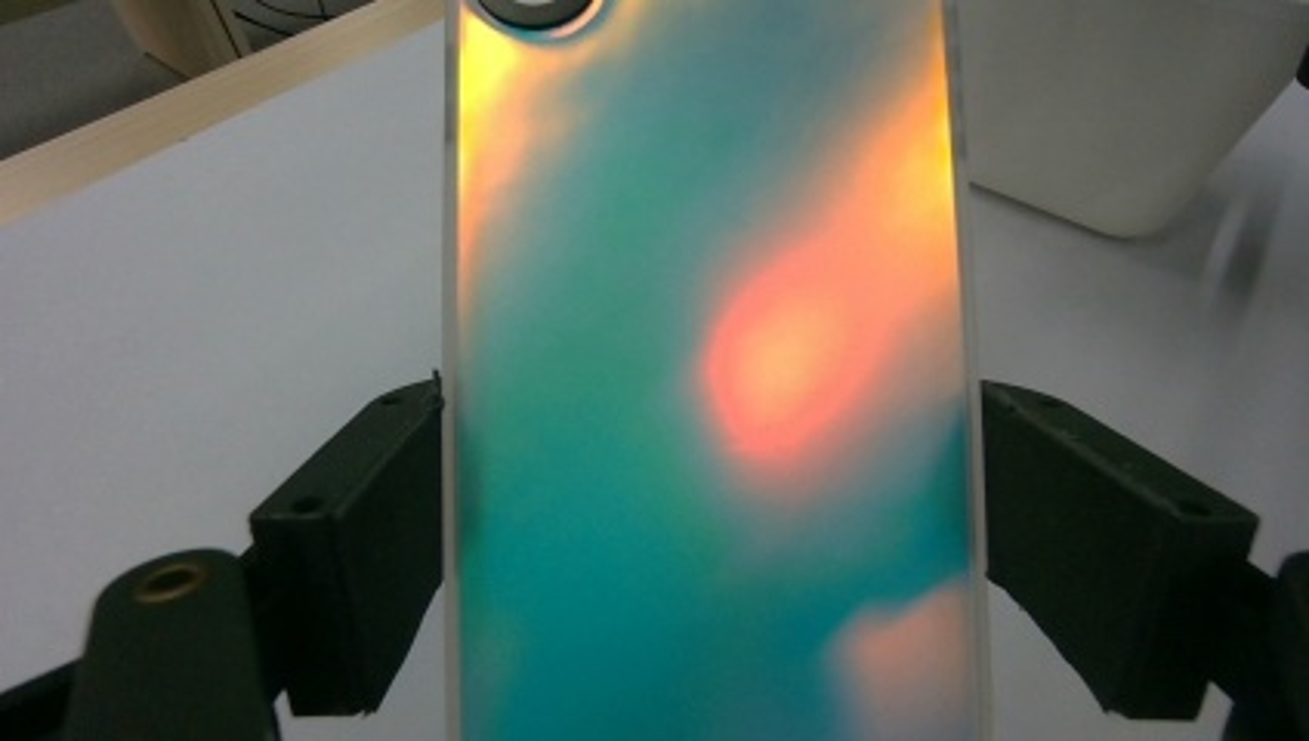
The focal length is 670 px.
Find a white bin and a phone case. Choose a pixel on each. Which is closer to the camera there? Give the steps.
White bin: at (1119, 87), depth ≈ 22.7 cm
Phone case: at (711, 581), depth ≈ 8.5 cm
Comparison: 8.5 < 22.7
Answer: phone case
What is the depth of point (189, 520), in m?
0.193
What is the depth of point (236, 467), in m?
0.204
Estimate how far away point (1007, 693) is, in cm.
16.6
